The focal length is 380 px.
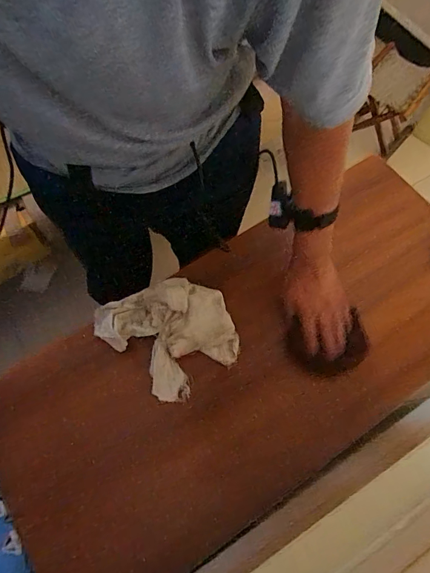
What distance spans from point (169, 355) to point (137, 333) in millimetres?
64

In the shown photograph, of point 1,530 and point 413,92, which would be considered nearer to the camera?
point 1,530

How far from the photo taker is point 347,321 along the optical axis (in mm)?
628

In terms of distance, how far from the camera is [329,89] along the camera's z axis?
308 mm

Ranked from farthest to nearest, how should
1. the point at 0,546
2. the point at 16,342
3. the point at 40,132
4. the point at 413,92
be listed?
the point at 413,92 → the point at 16,342 → the point at 0,546 → the point at 40,132

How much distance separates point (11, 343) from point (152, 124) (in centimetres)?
96.4

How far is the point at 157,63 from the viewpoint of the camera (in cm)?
27.7

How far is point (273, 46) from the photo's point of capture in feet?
0.914

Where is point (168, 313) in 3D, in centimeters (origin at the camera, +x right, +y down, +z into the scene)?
(-7.7, 4.4, 62.5)

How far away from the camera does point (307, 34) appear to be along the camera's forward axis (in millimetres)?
271

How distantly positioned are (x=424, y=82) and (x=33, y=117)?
4.798ft

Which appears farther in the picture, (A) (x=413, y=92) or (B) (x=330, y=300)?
(A) (x=413, y=92)

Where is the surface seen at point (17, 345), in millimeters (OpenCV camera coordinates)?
(-583, 174, 1122)

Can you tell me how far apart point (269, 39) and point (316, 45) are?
3.5 cm

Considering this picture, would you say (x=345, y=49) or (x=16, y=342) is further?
(x=16, y=342)

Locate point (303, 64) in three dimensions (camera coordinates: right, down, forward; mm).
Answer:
(71, -178, 305)

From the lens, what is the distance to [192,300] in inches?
25.16

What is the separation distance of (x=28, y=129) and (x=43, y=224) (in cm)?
74.6

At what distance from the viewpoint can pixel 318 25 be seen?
259 mm

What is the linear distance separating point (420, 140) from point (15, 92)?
178.2 cm

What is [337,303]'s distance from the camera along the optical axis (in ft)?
1.995

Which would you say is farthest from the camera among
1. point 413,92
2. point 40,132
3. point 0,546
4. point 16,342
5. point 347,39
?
point 413,92

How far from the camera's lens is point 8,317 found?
1122 mm
